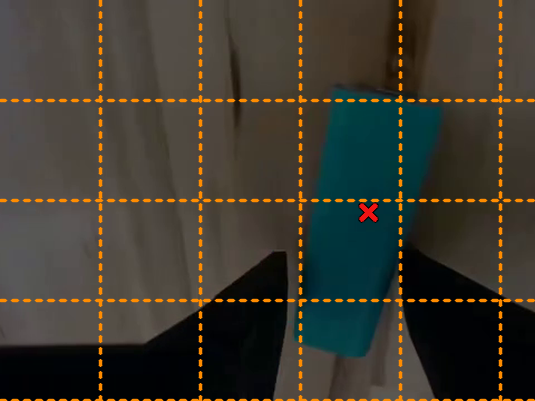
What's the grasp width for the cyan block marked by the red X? ~0.9 in.
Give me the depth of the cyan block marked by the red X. ~3.2 in.
